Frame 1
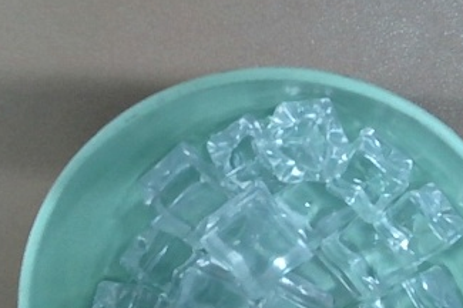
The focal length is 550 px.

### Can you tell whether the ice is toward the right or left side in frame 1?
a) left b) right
b) right

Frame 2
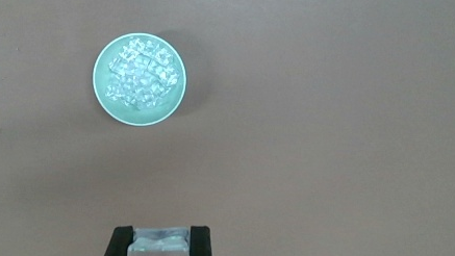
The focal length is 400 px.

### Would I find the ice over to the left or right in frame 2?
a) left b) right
a) left

